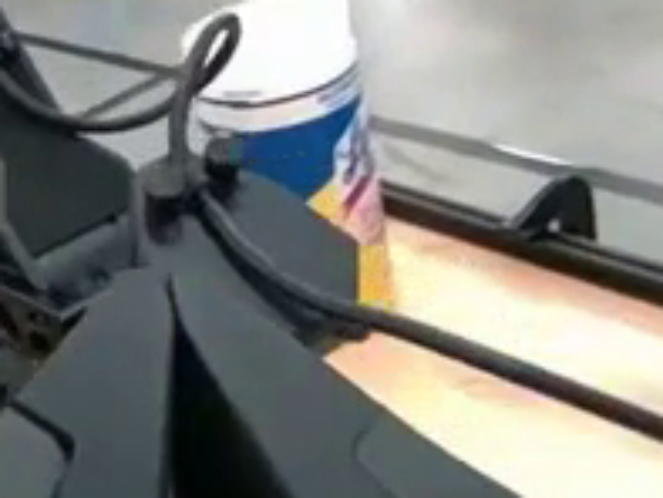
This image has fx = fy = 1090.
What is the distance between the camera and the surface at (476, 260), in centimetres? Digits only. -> 83.2
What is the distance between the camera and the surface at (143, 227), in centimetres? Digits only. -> 34.0
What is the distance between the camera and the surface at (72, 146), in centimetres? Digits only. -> 42.4
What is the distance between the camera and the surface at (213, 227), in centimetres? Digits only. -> 34.2
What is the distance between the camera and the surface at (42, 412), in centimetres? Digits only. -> 7.3
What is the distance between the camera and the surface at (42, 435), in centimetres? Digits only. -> 7.0
